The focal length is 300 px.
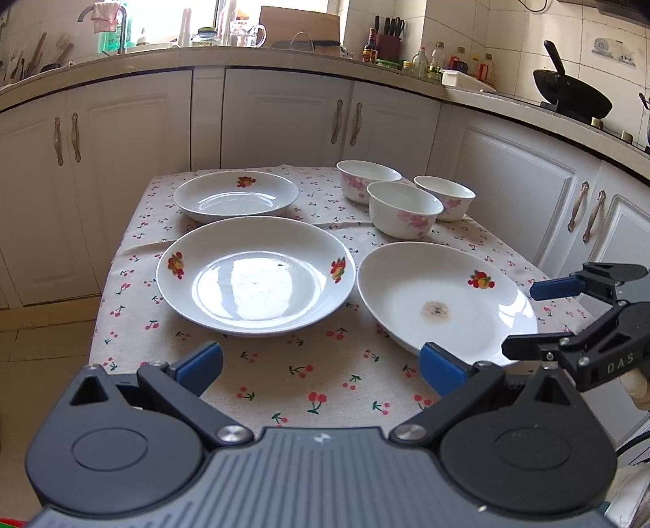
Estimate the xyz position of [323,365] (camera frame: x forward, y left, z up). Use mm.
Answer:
(217, -1, -68)

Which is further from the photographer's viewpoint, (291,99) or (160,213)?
(291,99)

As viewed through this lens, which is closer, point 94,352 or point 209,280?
point 94,352

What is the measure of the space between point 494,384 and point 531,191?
2.803ft

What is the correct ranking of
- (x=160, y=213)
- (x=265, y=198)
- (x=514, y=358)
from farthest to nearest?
(x=265, y=198) > (x=160, y=213) > (x=514, y=358)

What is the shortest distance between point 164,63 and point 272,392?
0.76 metres

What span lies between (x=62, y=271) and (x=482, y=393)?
1.10 metres

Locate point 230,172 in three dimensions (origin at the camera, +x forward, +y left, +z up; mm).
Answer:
(469, 151, 167)

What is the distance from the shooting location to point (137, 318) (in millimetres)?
226

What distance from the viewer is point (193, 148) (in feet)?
2.38

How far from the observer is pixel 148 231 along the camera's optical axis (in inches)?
13.87

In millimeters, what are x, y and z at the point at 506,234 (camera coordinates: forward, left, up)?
(795, -563, 118)

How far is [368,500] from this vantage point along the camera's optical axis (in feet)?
0.13

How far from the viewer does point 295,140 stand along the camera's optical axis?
0.83 metres

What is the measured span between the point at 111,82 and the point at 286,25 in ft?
2.52

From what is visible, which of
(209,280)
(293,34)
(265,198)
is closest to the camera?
(209,280)

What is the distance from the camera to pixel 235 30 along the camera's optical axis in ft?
2.05

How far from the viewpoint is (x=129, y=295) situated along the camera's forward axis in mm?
248

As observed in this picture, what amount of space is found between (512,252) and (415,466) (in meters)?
0.47

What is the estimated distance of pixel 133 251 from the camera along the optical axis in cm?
30.8

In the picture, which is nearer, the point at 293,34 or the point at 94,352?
the point at 94,352

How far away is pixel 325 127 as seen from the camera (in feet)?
2.76

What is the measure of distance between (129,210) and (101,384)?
2.799ft
